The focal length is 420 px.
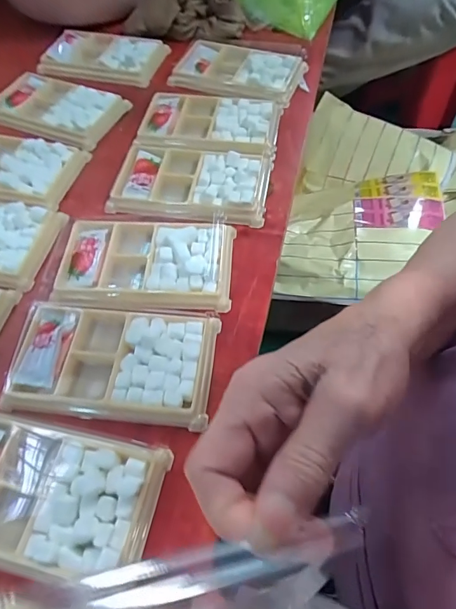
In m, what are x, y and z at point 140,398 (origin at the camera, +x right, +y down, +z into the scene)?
(-0.056, 0.060, 0.268)

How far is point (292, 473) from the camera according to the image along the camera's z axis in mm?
154

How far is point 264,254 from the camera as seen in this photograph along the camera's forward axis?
0.34 m

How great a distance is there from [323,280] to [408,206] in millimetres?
240

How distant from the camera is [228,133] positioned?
0.40 m

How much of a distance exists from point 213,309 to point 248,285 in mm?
34

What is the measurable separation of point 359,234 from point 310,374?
2.277 feet

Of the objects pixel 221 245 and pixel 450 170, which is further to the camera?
pixel 450 170

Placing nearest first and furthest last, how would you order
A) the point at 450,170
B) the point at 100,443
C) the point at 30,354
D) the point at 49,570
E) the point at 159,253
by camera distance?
the point at 49,570
the point at 100,443
the point at 30,354
the point at 159,253
the point at 450,170

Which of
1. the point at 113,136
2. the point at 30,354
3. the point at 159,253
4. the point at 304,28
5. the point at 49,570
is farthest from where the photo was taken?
the point at 304,28

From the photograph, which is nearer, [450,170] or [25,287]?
[25,287]

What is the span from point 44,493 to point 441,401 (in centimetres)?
23.4

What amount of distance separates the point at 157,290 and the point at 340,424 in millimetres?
190

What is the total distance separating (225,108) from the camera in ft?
1.36

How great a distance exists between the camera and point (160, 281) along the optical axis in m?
0.32

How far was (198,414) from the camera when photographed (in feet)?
0.87

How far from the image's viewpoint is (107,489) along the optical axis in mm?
243

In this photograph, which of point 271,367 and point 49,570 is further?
point 49,570

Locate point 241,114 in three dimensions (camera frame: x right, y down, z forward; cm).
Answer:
(1.3, -18.5, 40.8)

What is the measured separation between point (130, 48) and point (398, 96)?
864 mm

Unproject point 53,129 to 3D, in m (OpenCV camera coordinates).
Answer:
(-0.171, -0.172, 0.411)

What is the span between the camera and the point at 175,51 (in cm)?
49.3

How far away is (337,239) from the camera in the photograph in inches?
32.04
